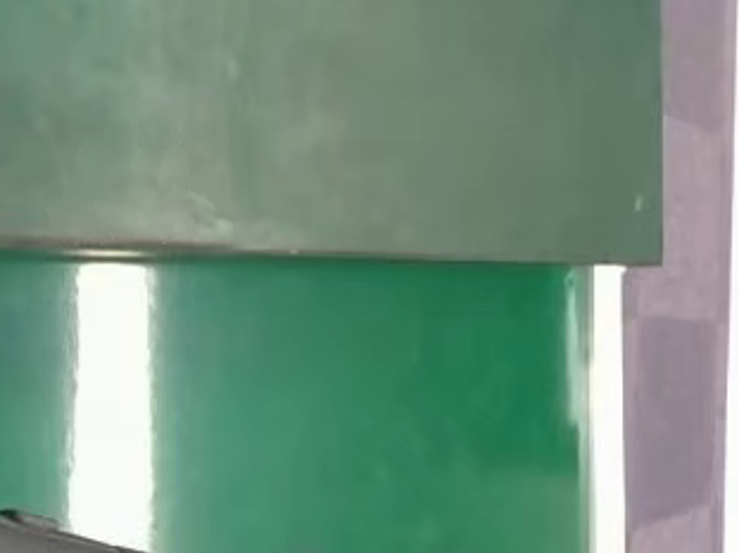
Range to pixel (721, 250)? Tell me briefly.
255.7 cm.
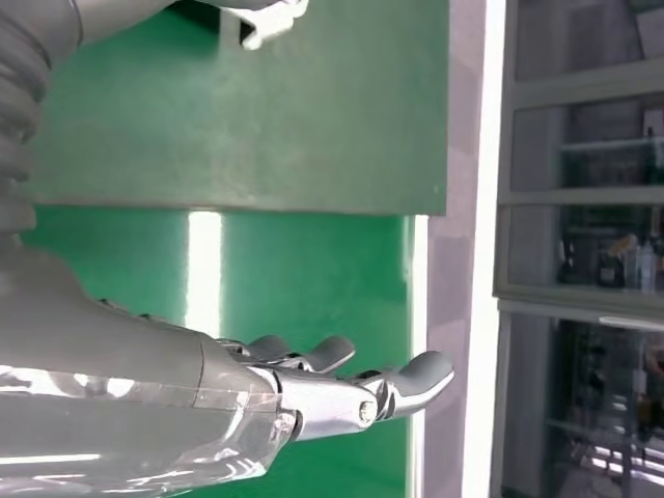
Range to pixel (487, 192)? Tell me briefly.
263.3 cm.
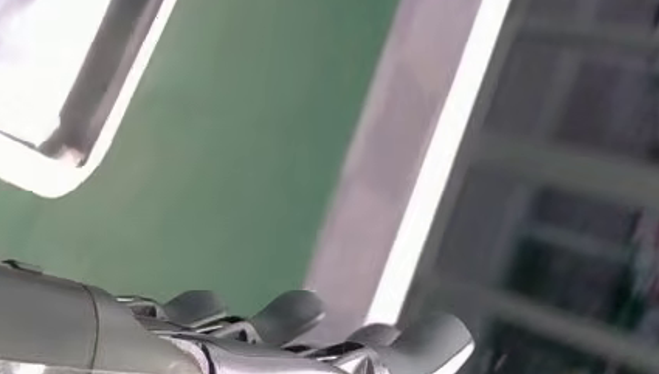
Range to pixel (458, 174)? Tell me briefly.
295.3 cm.
